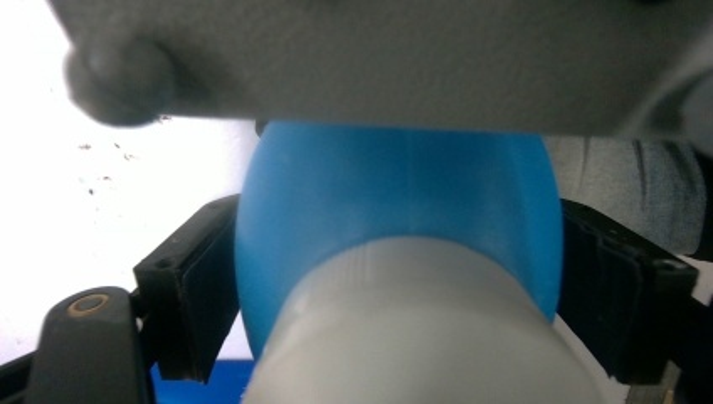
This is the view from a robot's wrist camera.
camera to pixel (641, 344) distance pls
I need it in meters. Approximately 0.068 m
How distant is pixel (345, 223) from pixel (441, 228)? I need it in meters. Approximately 0.018 m
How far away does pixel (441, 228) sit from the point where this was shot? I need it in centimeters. Approximately 6.8 cm
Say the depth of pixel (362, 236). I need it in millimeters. Approximately 68 mm
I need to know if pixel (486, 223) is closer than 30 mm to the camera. No
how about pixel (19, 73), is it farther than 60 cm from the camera No
